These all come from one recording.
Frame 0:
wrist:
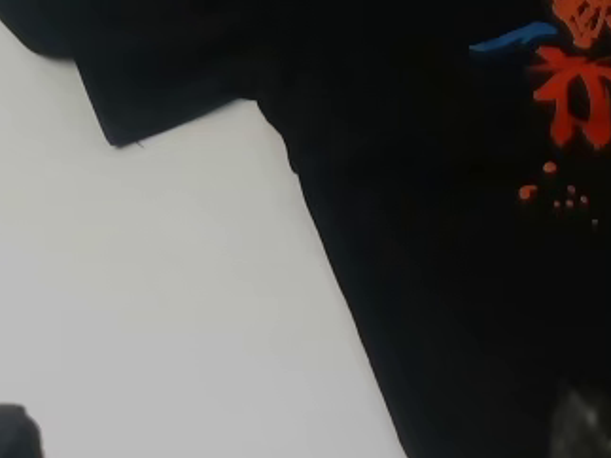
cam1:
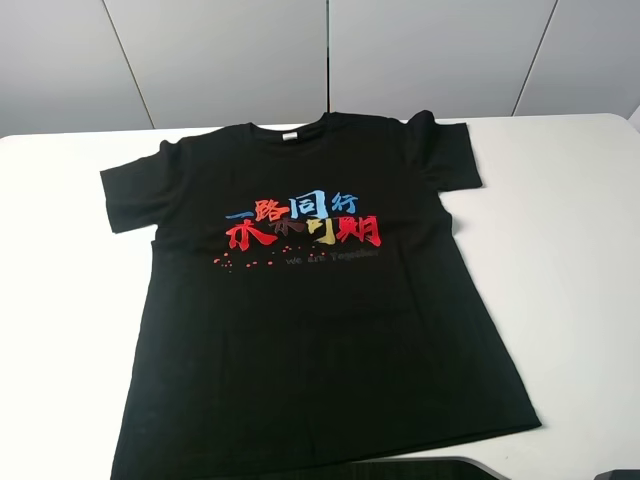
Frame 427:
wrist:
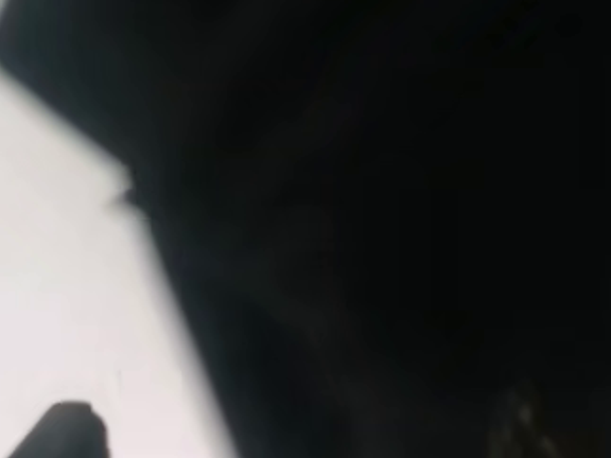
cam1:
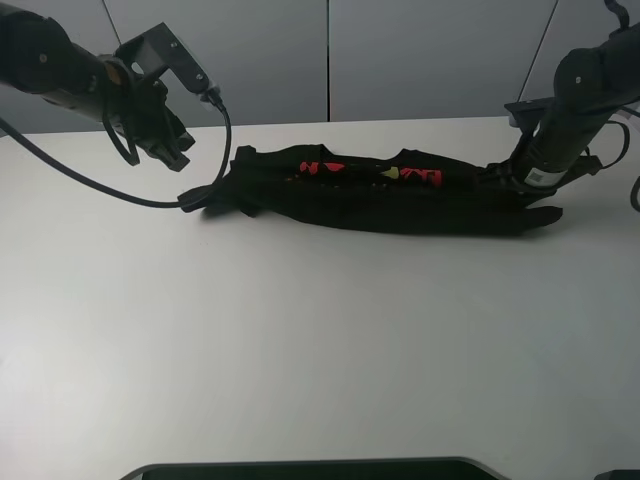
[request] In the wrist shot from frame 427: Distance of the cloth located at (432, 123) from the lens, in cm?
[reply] About 20.0 cm
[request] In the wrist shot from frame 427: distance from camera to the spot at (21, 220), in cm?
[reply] About 23.8 cm
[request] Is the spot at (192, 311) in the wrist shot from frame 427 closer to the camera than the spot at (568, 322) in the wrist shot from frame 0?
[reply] Yes
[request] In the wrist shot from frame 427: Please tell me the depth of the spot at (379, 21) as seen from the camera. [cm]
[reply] About 20.5 cm
